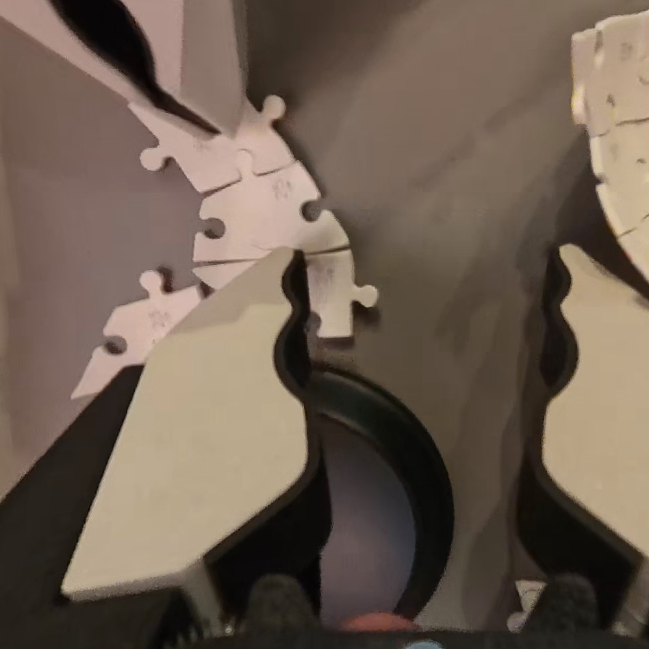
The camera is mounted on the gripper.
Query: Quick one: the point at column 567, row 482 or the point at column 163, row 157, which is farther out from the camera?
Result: the point at column 163, row 157
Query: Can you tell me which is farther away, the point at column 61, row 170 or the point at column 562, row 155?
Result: the point at column 61, row 170
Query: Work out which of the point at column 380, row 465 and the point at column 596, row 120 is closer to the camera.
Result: the point at column 596, row 120
